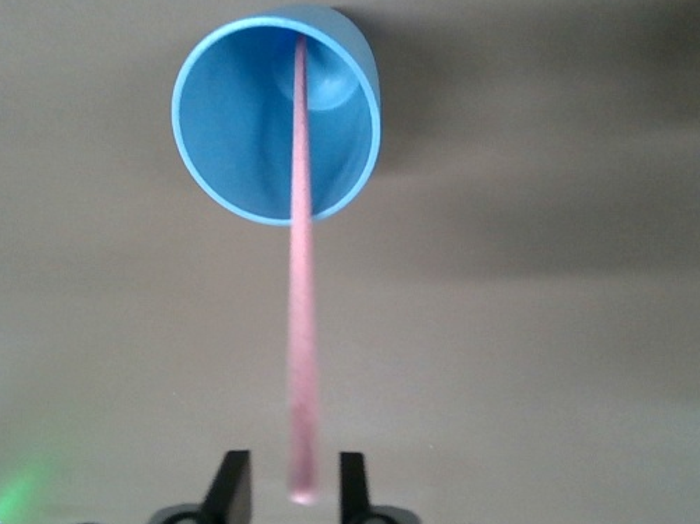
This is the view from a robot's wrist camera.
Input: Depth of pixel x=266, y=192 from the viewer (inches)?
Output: 9.5 in
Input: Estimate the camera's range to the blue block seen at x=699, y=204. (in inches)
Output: Blue block not found
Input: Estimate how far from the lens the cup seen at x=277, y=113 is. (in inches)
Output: 11.0 in
